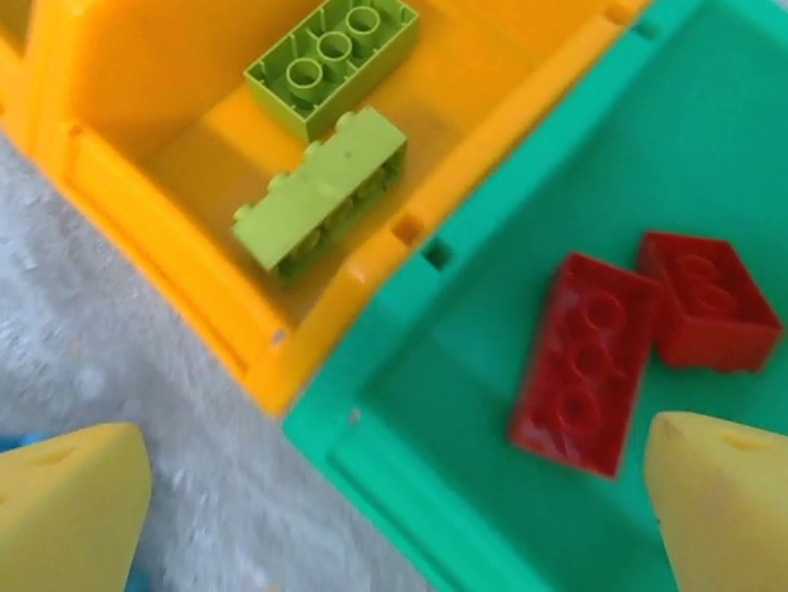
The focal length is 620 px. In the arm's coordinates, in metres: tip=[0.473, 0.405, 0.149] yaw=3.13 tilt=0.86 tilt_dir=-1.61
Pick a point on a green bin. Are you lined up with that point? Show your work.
Green bin: pixel (766, 150)
Where the gripper would land if it went straight down: (388, 463)
Gap right in the picture ≈ 0.123 m
Gap up in the picture ≈ 0.091 m
Picture right, in the arm's axes = (cos(yaw), sin(yaw)) = (cos(3.13), sin(3.13)) = (-1.000, 0.012)
Picture up, in the arm's axes = (-sin(yaw), cos(yaw)) = (-0.012, -1.000)
Move = gap right × picture right + gap up × picture up = 0.123 × (-1.000, 0.012) + 0.091 × (-0.012, -1.000) = (-0.124, -0.090) m
Goal = tip + move = (0.473, 0.405) + (-0.124, -0.090) = (0.349, 0.315) m
Length of the move = √((-0.124)² + (-0.090)²) = 0.153 m
Lined up (within 0.02 m)? 0.153 ≥ 0.02, so no
